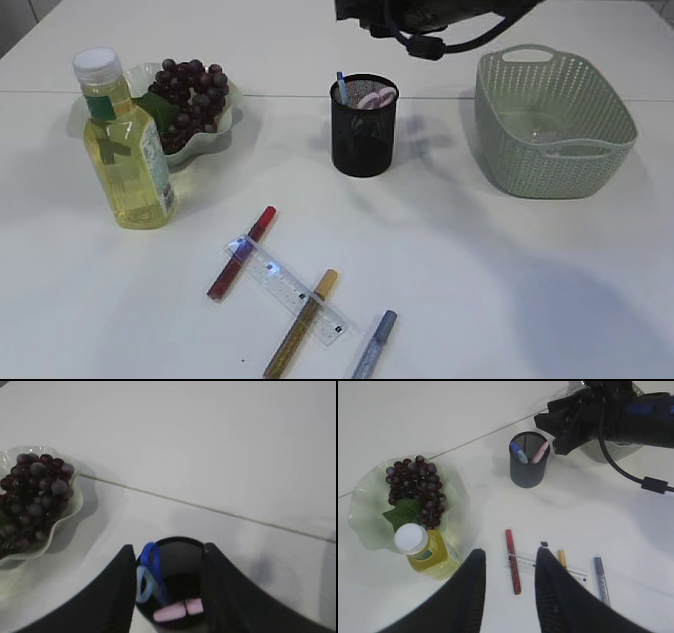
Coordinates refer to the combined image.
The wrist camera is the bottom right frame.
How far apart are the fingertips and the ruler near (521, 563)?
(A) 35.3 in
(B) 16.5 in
(B) 16.5 in
